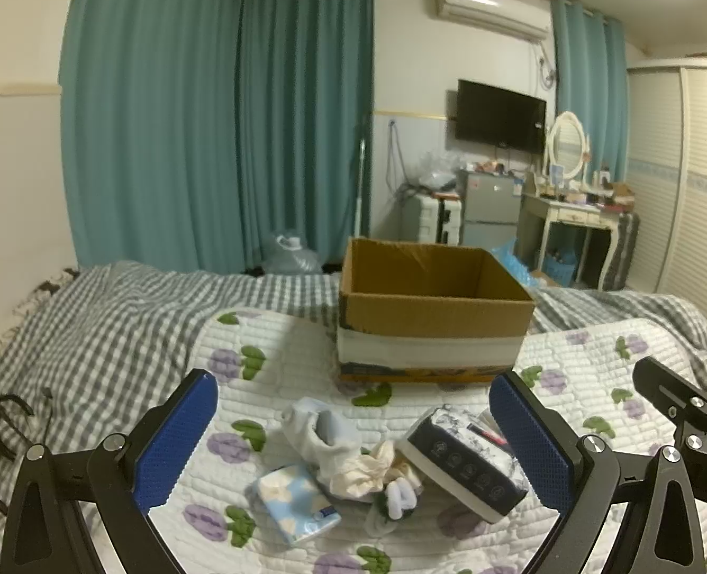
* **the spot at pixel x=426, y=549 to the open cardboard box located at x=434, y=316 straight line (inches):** 9
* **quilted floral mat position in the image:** x=275, y=348
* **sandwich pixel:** Not in the image.
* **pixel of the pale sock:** x=323, y=435
